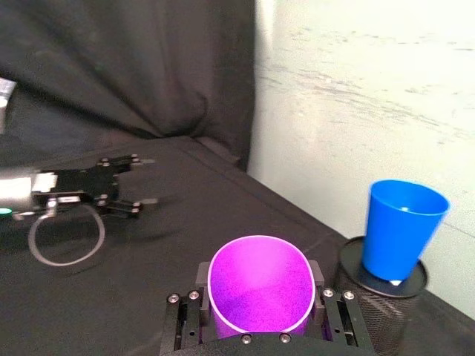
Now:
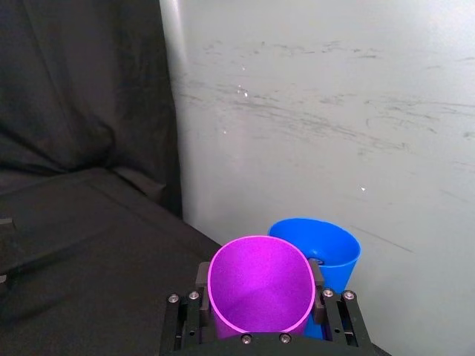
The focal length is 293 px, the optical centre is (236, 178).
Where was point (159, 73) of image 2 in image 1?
[247, 55]
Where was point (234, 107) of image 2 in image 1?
[314, 91]
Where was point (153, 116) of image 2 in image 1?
[238, 94]
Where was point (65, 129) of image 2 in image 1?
[167, 99]
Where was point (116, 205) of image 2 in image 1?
[206, 167]
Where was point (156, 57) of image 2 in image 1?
[247, 41]
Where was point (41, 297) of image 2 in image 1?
[161, 227]
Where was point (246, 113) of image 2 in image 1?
[326, 98]
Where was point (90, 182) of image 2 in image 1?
[181, 147]
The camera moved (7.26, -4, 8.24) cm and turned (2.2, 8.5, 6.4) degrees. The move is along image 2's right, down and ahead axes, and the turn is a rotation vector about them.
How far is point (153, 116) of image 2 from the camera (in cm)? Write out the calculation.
In image 1: (238, 94)
Lens distortion: small
With the camera's turn undone = (238, 94) rotated by (-2.2, -8.5, -6.4) degrees = (186, 108)
Disparity in x = 186 − 153 = 33 px
Pixels from centre = 186 − 236 = -50 px
Depth = (focal length × move right − pixels from centre × move ahead) ÷ disparity = (293 × 7.26 − (-50) × 8.24) ÷ 33 = (2127.18 − (-412)) ÷ 33 = 2539.18 ÷ 33 = 76.9 cm
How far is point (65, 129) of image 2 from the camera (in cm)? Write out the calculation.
In image 1: (167, 99)
Lens distortion: small
With the camera's turn undone = (167, 99) rotated by (-2.2, -8.5, -6.4) degrees = (112, 118)
Disparity in x = 112 − 65 = 47 px
Pixels from centre = 112 − 236 = -124 px
Depth = (focal length × move right − pixels from centre × move ahead) ÷ disparity = (293 × 7.26 − (-124) × 8.24) ÷ 47 = (2127.18 − (-1021.76)) ÷ 47 = 3148.94 ÷ 47 = 67.0 cm
